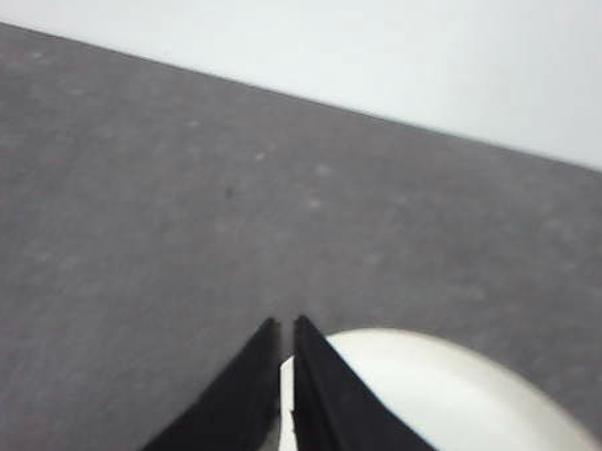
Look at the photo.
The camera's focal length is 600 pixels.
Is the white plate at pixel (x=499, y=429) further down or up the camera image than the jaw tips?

Down.

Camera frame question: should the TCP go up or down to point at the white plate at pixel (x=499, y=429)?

Down.

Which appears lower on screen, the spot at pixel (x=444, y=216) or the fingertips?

The fingertips.

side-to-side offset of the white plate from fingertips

121mm to the right.

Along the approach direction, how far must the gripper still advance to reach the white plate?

174mm.

